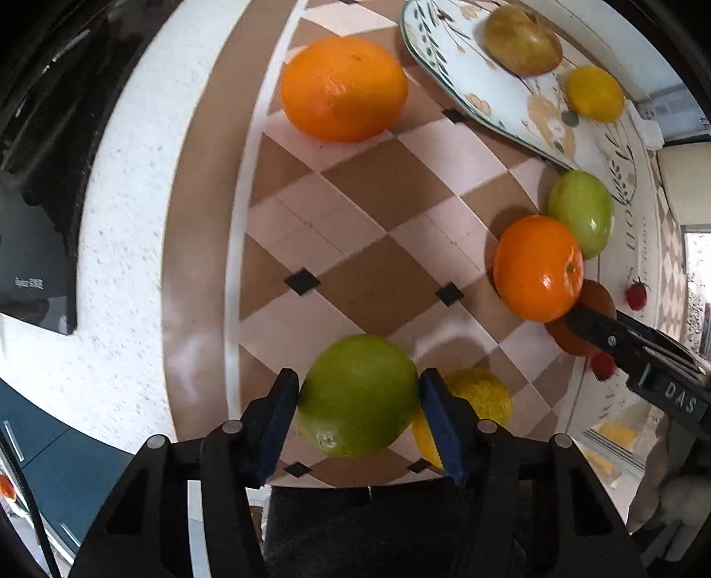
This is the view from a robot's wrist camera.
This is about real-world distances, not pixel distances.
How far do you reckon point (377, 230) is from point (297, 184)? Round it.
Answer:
5 cm
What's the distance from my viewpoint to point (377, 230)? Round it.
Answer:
14 cm
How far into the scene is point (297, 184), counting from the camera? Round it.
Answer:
14 cm
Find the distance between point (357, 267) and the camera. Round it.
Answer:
14 cm
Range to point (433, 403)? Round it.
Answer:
9 cm
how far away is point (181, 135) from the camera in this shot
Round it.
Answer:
12 cm
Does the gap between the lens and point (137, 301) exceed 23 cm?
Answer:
No
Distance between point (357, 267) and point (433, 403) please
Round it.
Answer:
8 cm
